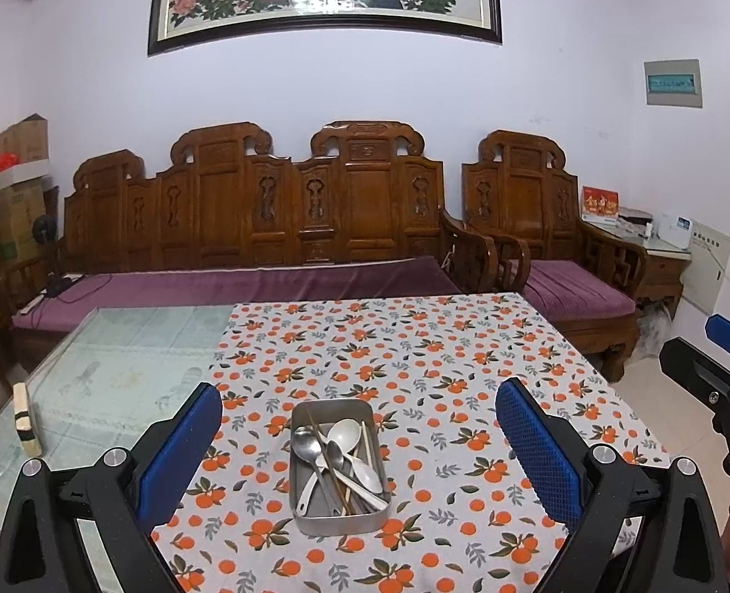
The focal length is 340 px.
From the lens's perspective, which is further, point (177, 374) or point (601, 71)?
point (601, 71)

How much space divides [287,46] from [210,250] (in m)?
1.048

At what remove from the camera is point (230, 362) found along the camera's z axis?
2.228 feet

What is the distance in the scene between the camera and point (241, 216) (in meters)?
1.485

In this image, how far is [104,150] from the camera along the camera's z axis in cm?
133.9

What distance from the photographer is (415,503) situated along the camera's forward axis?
39.9cm

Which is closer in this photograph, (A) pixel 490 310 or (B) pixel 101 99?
(A) pixel 490 310

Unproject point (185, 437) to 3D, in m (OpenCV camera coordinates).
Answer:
(-0.053, 0.042, 0.085)

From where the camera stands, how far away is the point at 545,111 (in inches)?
57.02

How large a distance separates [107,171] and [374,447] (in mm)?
1861

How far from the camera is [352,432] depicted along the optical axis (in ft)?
1.600

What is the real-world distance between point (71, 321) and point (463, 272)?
5.160 ft

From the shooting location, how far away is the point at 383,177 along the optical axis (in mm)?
1504

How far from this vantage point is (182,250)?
148.5 cm

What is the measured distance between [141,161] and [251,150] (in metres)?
0.619

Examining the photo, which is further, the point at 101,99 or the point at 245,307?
the point at 101,99

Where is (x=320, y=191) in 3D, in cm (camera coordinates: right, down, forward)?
(-20.2, -47.4, 149.7)

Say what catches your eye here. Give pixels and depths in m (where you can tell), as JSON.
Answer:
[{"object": "small cream block", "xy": [24, 419]}, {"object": "armchair", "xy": [544, 219], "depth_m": 1.585}, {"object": "carved wooden sofa", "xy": [275, 219], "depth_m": 1.500}, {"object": "rectangular metal tin", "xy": [338, 519], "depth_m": 0.334}, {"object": "orange-print tablecloth", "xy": [444, 354], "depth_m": 0.719}, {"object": "bare glass tabletop", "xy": [127, 354]}]
